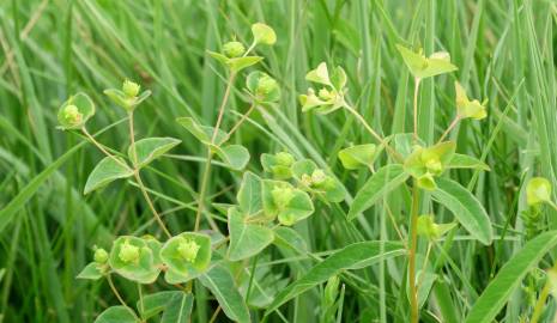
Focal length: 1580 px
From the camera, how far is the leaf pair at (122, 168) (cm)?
Close to 66.5 cm.

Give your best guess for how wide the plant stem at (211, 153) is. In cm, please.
roughly 0.2 cm

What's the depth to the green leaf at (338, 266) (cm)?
Depth: 63.3 cm.

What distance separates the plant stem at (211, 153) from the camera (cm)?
It's roughly 67.0 cm from the lens.

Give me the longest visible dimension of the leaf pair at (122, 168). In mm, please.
Around 43 mm long.

